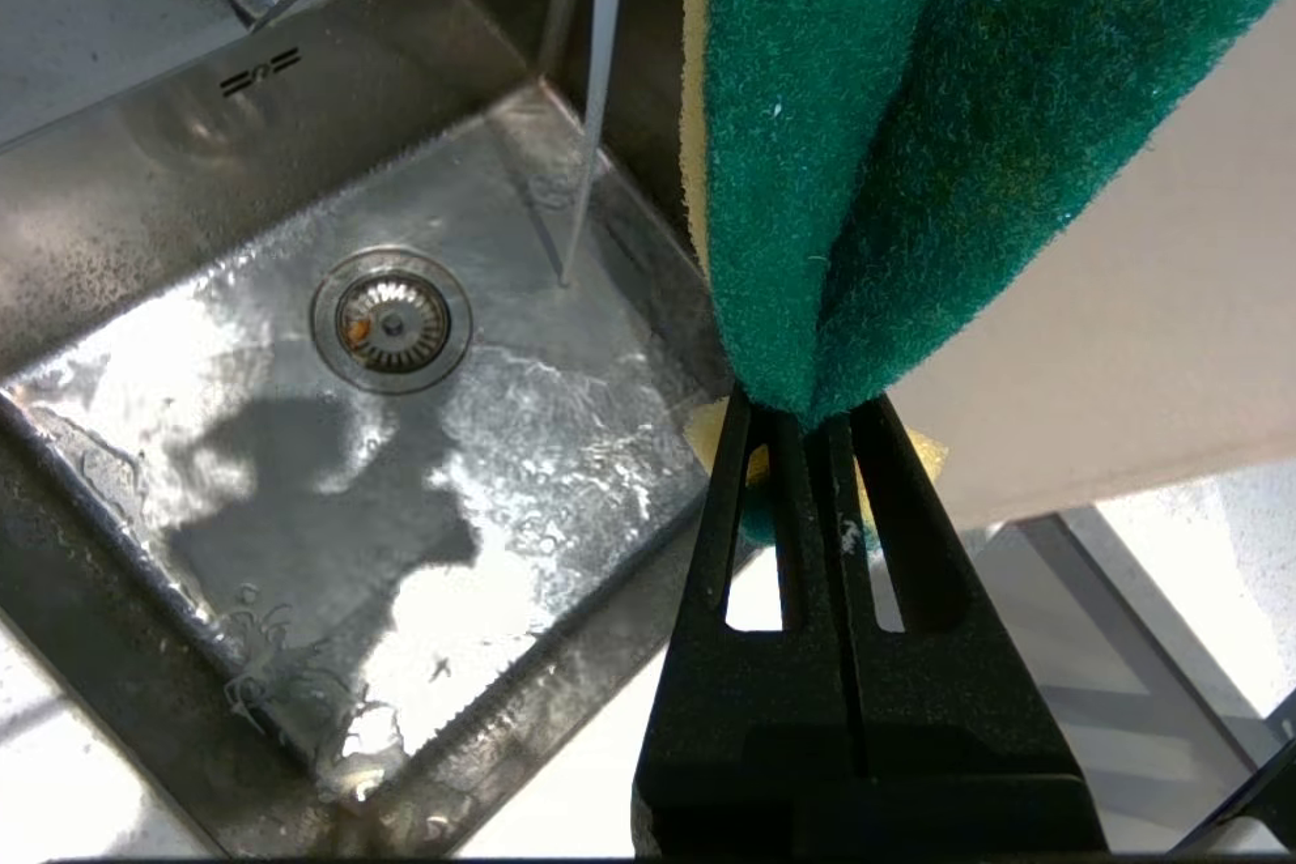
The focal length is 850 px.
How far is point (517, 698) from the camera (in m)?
0.608
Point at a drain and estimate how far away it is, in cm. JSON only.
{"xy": [389, 310], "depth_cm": 64.7}
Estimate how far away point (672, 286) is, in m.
0.728
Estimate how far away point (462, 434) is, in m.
0.642
